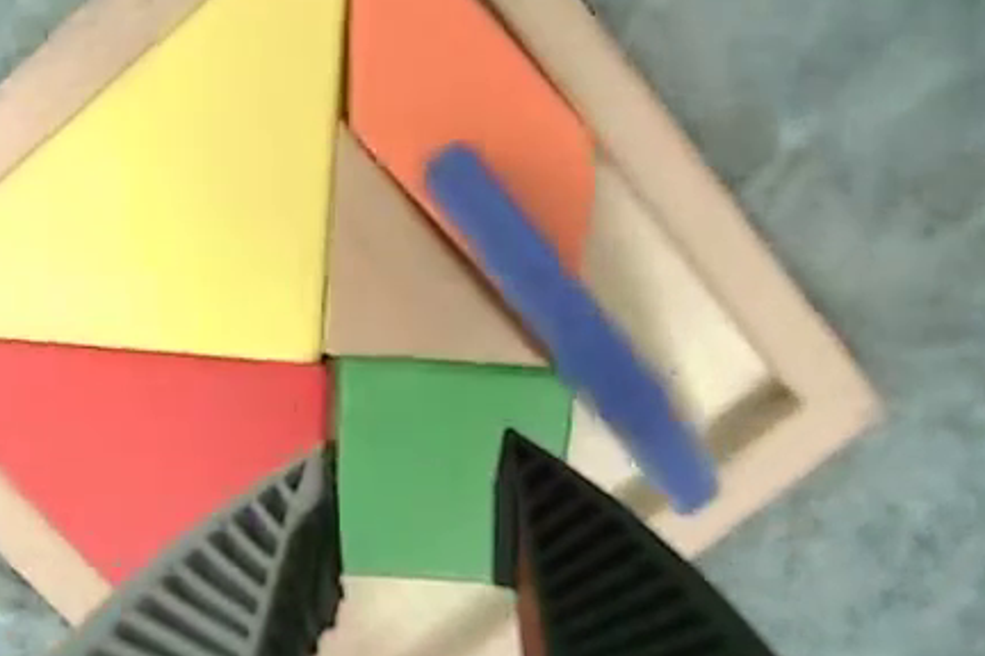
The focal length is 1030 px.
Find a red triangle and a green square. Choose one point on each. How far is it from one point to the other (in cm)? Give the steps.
Red triangle: at (110, 429), depth ≈ 16.0 cm
Green square: at (445, 452), depth ≈ 15.8 cm
Difference in the image plane ≈ 5.2 cm
Depth difference = 16.0 - 15.8 = 0.2 cm
Total distance = √(difference in the image plane² + depth difference²) = √(5.2² + 0.2²) = 5.2 cm
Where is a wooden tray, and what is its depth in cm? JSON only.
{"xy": [735, 281], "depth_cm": 15.6}
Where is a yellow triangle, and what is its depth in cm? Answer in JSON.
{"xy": [178, 190], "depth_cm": 15.2}
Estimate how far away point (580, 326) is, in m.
0.150
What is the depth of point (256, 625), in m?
0.095
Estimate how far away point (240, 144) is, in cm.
15.1
